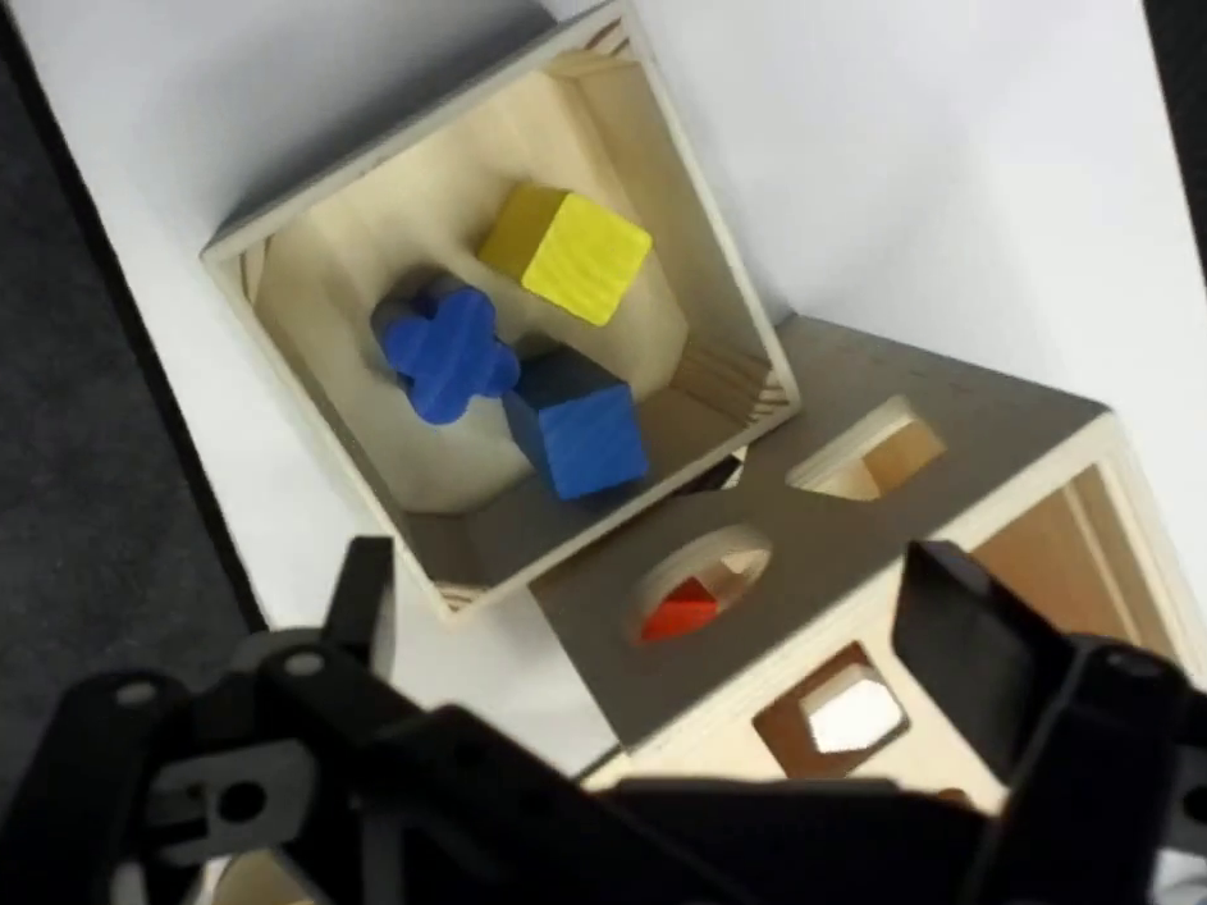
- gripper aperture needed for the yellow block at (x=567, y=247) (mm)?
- 29 mm
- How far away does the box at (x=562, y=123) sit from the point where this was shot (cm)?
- 31 cm
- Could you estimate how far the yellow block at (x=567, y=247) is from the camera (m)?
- 0.26 m
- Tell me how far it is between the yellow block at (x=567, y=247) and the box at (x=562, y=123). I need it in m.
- 0.07 m
